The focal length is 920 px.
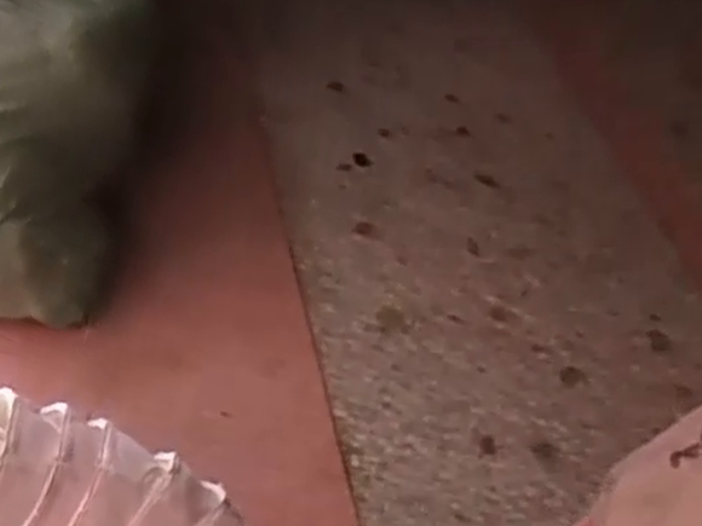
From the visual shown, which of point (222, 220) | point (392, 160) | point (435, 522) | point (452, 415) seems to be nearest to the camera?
point (435, 522)

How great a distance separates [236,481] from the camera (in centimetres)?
100.7

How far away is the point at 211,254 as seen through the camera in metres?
1.224

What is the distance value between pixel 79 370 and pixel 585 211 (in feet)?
2.549

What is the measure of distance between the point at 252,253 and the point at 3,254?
0.346 m

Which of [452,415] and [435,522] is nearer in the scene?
[435,522]

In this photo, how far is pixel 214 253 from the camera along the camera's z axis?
1.225 m

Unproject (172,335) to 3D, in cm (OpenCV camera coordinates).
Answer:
(-22.1, 9.0, 111.6)

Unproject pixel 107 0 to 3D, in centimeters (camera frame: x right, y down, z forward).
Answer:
(-28.7, -30.9, 105.6)

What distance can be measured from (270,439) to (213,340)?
157 mm

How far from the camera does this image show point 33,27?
99.8 centimetres

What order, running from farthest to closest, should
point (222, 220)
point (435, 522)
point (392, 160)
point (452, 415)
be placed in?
point (392, 160), point (222, 220), point (452, 415), point (435, 522)

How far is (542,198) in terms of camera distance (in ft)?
4.687

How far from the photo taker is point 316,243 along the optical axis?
1.279 meters

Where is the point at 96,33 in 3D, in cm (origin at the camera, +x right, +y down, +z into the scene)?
(-30.0, -27.0, 105.5)

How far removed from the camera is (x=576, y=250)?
1.315m

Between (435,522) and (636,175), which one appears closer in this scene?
(435,522)

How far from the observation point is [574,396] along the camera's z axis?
1.148 m

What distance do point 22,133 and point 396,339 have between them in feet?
1.714

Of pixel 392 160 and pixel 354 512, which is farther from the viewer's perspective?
pixel 392 160

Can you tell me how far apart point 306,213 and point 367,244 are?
0.377 ft

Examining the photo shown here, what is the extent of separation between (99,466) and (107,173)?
0.678 meters

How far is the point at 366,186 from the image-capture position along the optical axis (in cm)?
137.3
